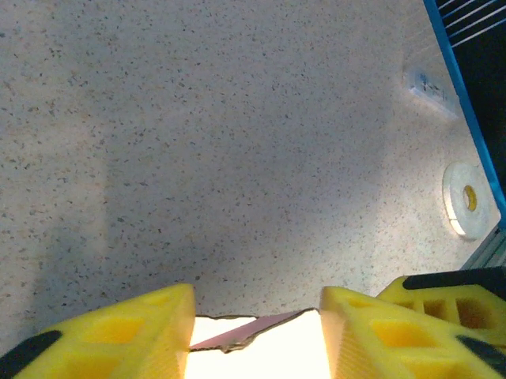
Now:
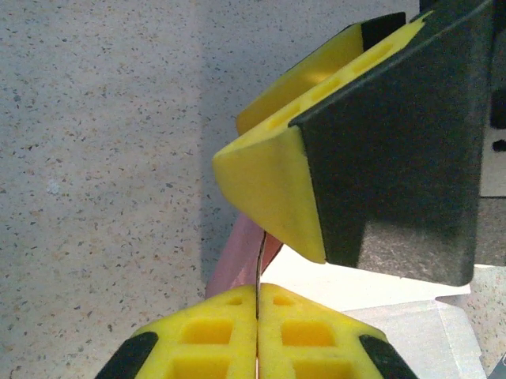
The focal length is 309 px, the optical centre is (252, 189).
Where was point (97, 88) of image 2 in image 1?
[44, 102]
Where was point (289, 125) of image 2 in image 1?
moved
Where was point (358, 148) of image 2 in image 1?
moved
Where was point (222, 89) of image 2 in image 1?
[184, 110]
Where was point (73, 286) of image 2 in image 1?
[14, 328]
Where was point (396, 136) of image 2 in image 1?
moved
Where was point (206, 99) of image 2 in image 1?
[166, 122]
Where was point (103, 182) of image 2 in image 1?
[49, 217]
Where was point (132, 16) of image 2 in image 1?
[88, 9]
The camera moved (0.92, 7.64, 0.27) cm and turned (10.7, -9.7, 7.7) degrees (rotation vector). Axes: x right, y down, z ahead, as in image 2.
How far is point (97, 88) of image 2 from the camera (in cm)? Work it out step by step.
In image 1: (44, 102)
Lens distortion: small
Corrected for the turn = (44, 102) rotated by (-10.7, 9.7, -7.7) degrees = (112, 189)
Disparity in y = 189 − 88 = 101 px
Pixels from centre = 189 − 189 = 0 px
Depth = (focal length × move down − pixels from centre × move ahead) ÷ disparity = (309 × 7.64 − 0 × 0.27) ÷ 101 = (2360.76 − 0) ÷ 101 = 2360.76 ÷ 101 = 23.4 cm
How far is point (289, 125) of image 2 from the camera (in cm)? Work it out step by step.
In image 1: it moved, so can't triangulate
Depth ≈ 6.3 cm
